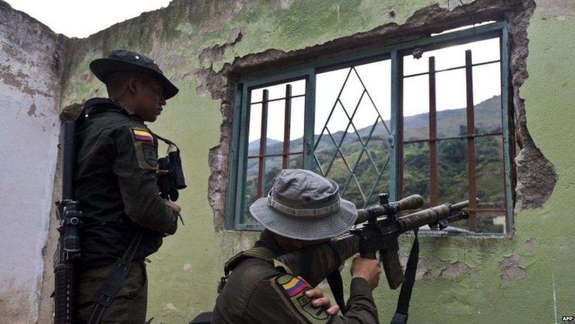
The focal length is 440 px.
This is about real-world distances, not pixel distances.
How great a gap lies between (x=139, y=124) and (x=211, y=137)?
1.45 metres

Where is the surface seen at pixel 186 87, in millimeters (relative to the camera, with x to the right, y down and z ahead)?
(-832, -611, 3645)

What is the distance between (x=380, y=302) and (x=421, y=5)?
1710 millimetres

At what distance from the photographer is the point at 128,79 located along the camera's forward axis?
2.08 metres

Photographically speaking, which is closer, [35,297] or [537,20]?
[537,20]

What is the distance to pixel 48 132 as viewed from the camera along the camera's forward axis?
182 inches

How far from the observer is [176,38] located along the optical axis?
3.80 meters

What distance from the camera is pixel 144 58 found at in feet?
6.88

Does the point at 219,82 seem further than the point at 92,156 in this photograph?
Yes

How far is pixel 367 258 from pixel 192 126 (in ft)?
7.46

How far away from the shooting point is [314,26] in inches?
118

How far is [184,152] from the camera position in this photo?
140 inches

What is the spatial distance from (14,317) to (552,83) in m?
4.73

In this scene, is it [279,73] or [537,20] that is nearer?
[537,20]

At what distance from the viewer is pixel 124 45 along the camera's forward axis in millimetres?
4223

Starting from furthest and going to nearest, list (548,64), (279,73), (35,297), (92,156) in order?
(35,297) > (279,73) > (548,64) > (92,156)

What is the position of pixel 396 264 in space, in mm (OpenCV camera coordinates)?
(467, 438, 1894)

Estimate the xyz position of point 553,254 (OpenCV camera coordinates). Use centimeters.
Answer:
(124, 43, 206)

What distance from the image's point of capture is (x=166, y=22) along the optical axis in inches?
153

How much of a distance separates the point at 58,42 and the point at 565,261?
4917mm

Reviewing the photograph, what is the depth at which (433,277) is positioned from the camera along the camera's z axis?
2.34 m

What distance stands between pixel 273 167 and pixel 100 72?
7654 mm

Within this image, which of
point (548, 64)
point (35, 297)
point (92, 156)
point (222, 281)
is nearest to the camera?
point (222, 281)
